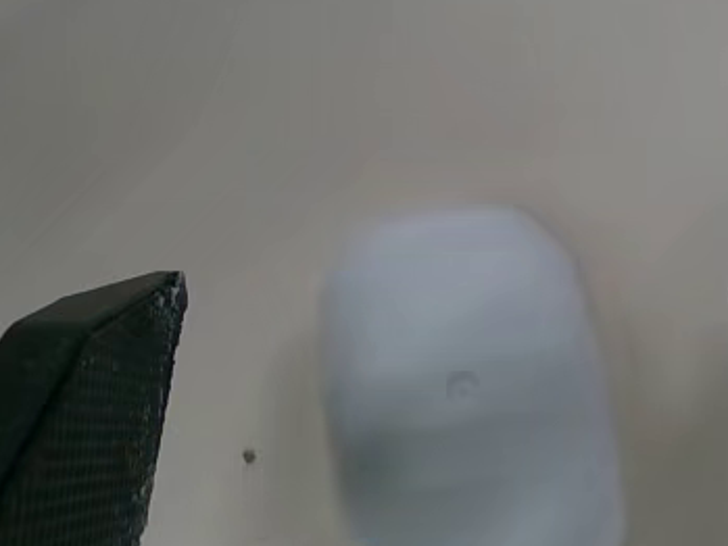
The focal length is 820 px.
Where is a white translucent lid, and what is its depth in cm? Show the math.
Pixel: (474, 417)
Opposite edges: (330, 446), (606, 398)
Apparent span = √((606 − 330)² + (446 − 398)²) = 280 px
Real span ≈ 3.9 cm
Depth = focal length × real span ÷ apparent span = 820 × 3.9 ÷ 280 = 11.4 cm
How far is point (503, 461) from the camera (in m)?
0.112
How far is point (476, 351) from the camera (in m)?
0.120
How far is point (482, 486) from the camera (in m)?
0.111
